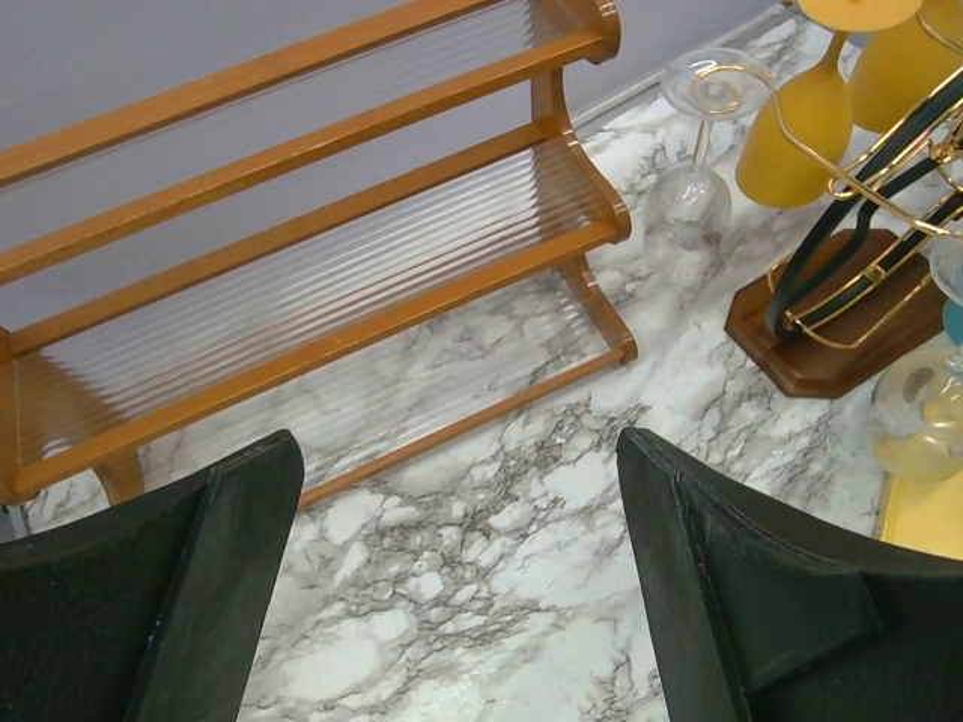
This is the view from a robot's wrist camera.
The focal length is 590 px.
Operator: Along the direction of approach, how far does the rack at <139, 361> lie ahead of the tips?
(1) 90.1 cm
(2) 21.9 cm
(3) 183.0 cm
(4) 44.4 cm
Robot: (2)
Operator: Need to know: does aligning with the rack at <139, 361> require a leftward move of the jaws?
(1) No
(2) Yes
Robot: (2)
